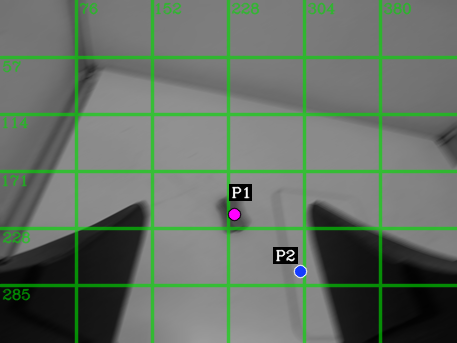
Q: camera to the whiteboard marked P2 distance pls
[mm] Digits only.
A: 524
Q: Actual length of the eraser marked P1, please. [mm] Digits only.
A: 72
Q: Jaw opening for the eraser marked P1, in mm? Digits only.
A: 37
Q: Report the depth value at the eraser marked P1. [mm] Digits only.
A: 551
